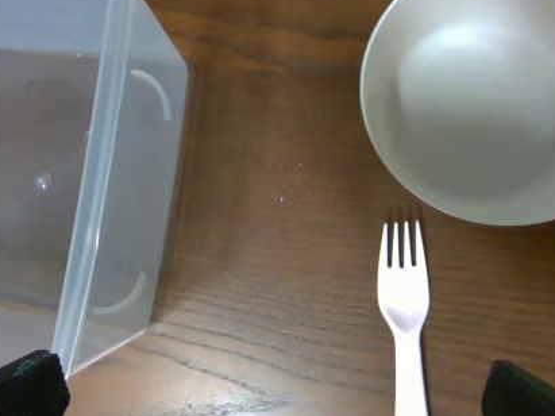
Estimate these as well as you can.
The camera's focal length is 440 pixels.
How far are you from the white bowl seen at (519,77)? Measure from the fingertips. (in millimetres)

213 mm

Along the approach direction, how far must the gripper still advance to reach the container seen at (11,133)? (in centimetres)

20.0 cm

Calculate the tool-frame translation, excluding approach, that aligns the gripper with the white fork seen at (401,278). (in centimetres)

Right: 6.9 cm, down: 4.5 cm

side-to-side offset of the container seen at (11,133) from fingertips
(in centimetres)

Left: 16.1 cm

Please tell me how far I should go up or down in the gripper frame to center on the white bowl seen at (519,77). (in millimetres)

Up: 51 mm

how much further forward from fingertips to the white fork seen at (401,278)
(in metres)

0.125 m

